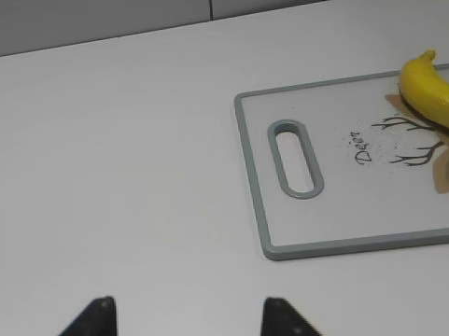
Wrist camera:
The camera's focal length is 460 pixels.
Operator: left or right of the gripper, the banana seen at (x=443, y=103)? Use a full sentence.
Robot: Relative to the end effector, the banana seen at (x=443, y=103) falls on the right.
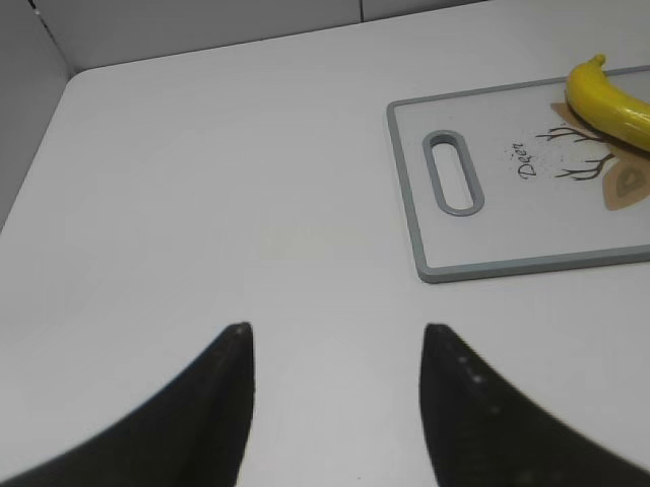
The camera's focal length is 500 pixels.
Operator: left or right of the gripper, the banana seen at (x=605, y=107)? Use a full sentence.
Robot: Relative to the end effector, the banana seen at (x=605, y=107) falls on the right.
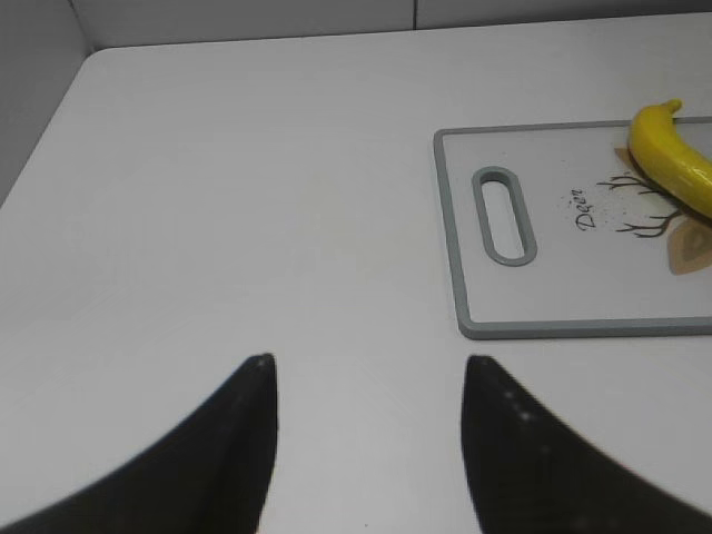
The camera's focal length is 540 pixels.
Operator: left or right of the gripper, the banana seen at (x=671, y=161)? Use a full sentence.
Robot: Relative to the end effector, the banana seen at (x=671, y=161) falls on the right.
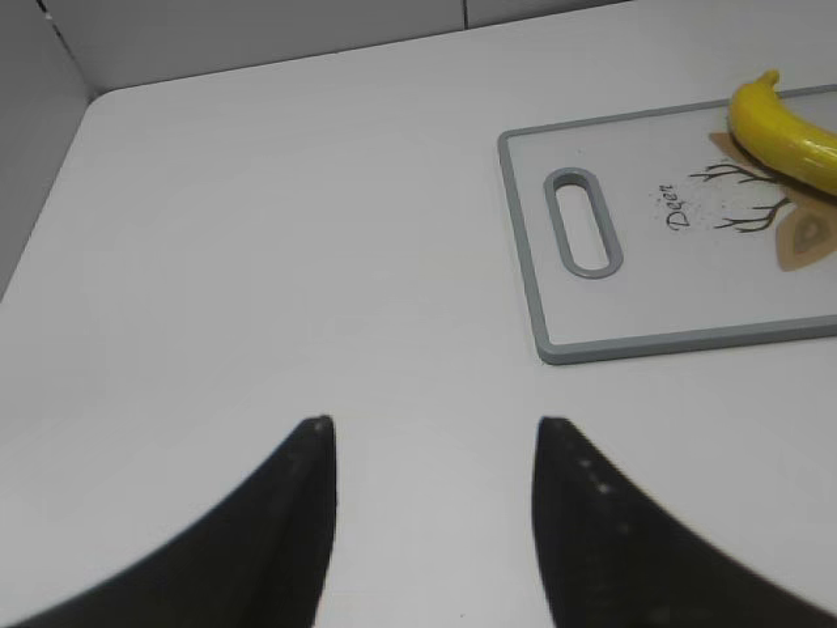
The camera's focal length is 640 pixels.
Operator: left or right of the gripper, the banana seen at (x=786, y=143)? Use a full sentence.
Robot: Relative to the end effector, the banana seen at (x=786, y=143) falls on the right.
